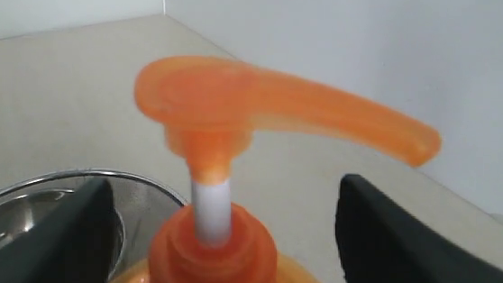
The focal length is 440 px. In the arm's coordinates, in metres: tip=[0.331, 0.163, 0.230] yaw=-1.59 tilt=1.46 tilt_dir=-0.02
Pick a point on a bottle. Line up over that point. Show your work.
Bottle: pixel (214, 268)
Going straight down, the gripper lands at: (227, 205)
Gap right in the picture ~ -0.003 m
Gap up in the picture ~ -0.015 m
Picture right, in the arm's axes = (cos(yaw), sin(yaw)) = (cos(-1.59), sin(-1.59)) = (-0.019, -1.000)
Picture up, in the arm's axes = (-sin(yaw), cos(yaw)) = (1.000, -0.019)
Move = gap right * picture right + gap up * picture up = -0.003 * (-0.019, -1.000) + (-0.015) * (1.000, -0.019) = (-0.015, 0.003) m
Target = tip + move = (0.331, 0.163) + (-0.015, 0.003) = (0.316, 0.166) m
Length of the move = sqrt((-0.015)**2 + 0.003**2) = 0.015 m
Lined up to begin with (within 0.02 m)? 0.015 < 0.02, so yes
